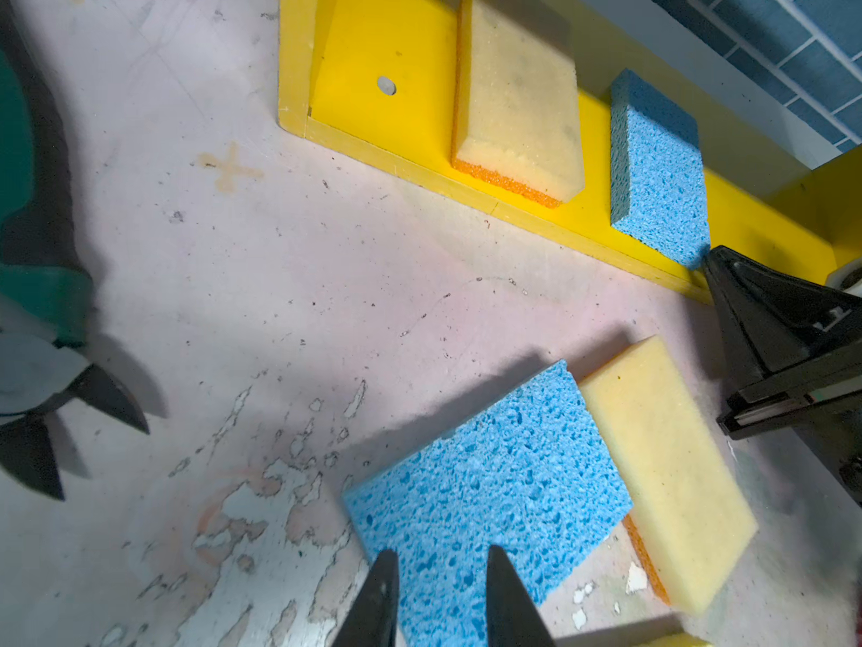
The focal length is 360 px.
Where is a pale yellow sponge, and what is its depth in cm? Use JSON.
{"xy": [691, 517], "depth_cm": 18.5}
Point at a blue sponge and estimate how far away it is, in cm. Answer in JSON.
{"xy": [519, 483], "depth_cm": 15.5}
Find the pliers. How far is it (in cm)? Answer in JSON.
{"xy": [16, 369], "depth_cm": 10.2}
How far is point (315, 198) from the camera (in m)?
0.166
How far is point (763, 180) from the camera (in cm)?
32.9
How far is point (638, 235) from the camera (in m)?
0.229
